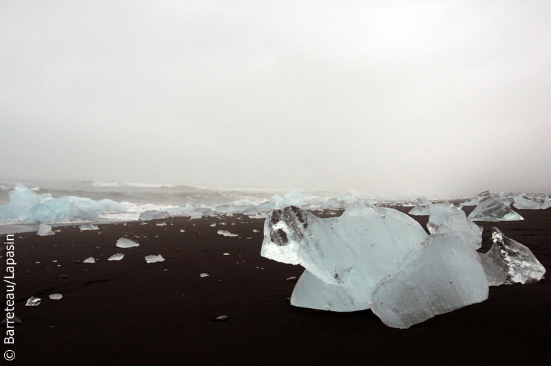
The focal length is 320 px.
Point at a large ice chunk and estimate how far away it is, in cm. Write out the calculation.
Pixel: (344, 245)
Edge pixels: (264, 239), (419, 249)
Apparent size = √((419 − 264)² + (249 − 239)²) = 155 px
Actual size ≈ 70.0 cm
Depth = focal length × actual size ÷ apparent size = 320 × 70.0 ÷ 155 = 144.5 cm
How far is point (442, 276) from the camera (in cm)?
127.5
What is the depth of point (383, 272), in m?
1.377
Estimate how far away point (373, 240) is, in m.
1.465
